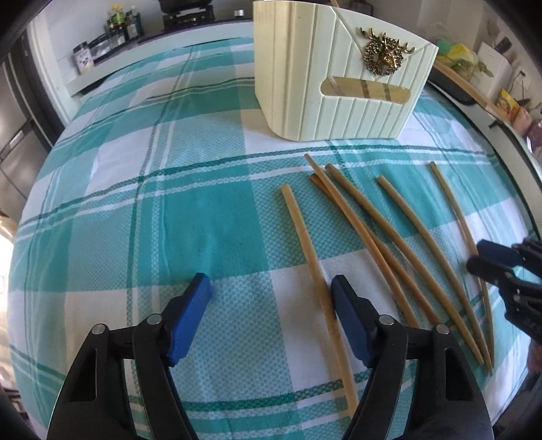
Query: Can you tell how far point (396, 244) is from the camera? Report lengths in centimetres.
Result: Point (396, 244) is at a depth of 12.9 cm.
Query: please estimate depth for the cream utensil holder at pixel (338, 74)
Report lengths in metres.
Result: The range from the camera to the cream utensil holder at pixel (338, 74) is 0.120 m.
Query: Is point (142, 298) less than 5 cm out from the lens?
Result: no
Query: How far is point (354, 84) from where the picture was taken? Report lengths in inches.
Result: Point (354, 84) has a depth from the camera of 5.1 in.
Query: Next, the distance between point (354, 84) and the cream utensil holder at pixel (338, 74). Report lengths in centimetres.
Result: The distance of point (354, 84) from the cream utensil holder at pixel (338, 74) is about 1.9 cm.
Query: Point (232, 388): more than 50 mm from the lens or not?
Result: yes
